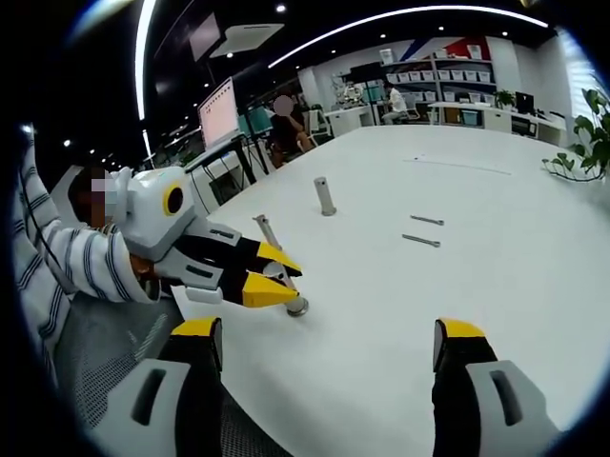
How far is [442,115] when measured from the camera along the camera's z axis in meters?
3.31

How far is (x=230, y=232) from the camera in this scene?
19.3cm

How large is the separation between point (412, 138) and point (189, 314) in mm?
820

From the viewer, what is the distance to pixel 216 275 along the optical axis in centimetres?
14.9

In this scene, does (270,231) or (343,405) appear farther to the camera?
(270,231)

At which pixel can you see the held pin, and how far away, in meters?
[267, 233], 0.281 meters

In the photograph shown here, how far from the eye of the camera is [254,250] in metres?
0.19

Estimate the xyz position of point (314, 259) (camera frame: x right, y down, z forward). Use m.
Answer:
(-0.005, 0.035, 0.267)

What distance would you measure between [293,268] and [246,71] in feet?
6.96

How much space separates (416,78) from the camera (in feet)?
10.85

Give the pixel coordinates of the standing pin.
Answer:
[326,194]

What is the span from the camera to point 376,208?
1.066 ft

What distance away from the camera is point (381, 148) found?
60.3 cm

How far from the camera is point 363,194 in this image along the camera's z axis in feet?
1.23

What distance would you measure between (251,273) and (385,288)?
0.441 ft

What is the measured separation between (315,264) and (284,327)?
94 millimetres

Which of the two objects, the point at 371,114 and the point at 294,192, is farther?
the point at 371,114

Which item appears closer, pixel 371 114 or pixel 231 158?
pixel 231 158

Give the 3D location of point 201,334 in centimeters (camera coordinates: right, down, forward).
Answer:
(-5.8, 5.1, 8.0)
